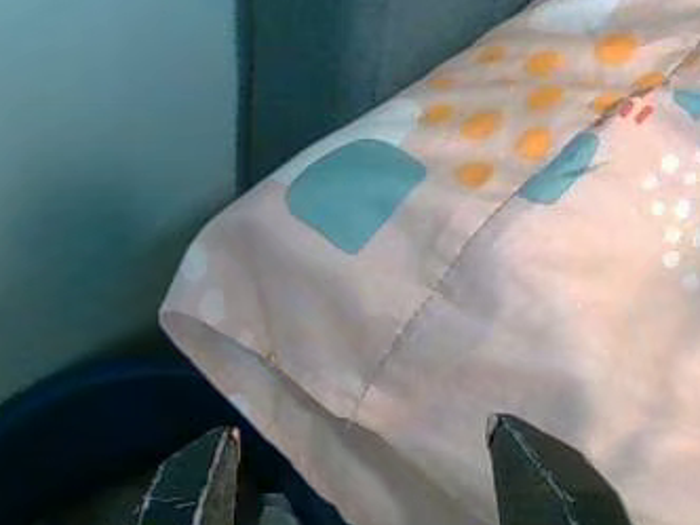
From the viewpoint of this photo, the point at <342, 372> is 28.9 centimeters away.
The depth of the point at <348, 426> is 30.4 centimeters.
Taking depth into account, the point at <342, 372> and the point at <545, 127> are 10.8 centimeters apart.
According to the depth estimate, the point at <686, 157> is 29.8 centimeters from the camera.
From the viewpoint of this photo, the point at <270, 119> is 44.7 centimeters away.
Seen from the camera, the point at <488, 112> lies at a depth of 31.0 centimeters.
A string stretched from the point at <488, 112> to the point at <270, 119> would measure 16.5 centimeters.
